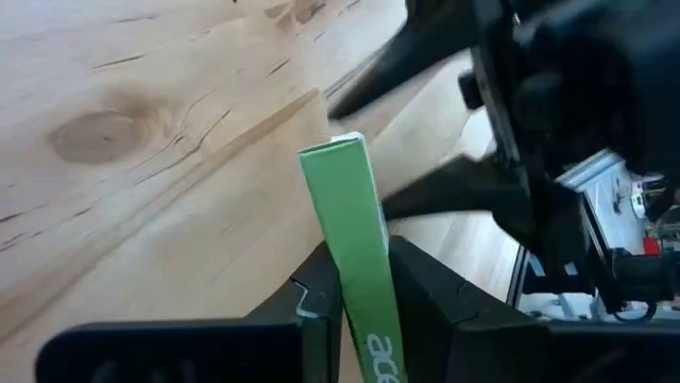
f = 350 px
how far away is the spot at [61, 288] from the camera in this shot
~9.6cm
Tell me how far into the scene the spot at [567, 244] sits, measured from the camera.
~17.8cm
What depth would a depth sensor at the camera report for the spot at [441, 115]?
~27.8cm
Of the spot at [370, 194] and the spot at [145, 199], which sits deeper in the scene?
the spot at [145, 199]
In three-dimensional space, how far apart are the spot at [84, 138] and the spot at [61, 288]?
~4.5cm
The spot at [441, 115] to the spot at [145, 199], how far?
~22.9cm
